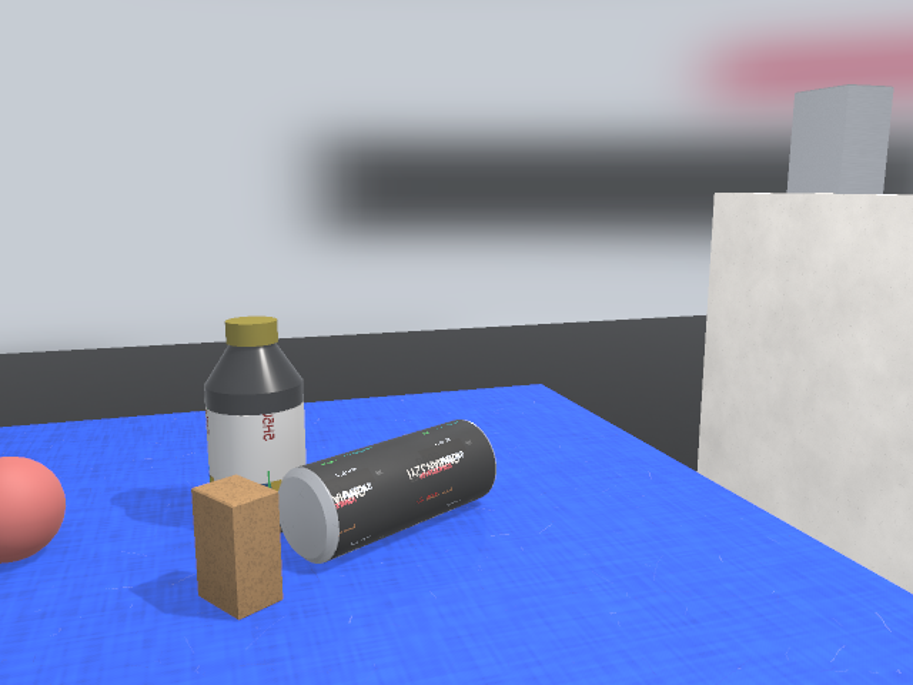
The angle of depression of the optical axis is 11°.
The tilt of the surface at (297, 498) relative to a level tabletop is 90°.
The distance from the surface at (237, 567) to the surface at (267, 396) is 11.1 centimetres.
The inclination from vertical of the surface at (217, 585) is 0°.
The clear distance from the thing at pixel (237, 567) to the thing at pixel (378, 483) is 3.0 centimetres.
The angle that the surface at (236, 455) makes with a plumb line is 0°.
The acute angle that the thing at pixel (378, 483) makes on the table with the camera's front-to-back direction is 44°.
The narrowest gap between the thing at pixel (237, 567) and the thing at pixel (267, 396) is 5.1 centimetres.
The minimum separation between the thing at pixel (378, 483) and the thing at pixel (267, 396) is 1.5 centimetres.
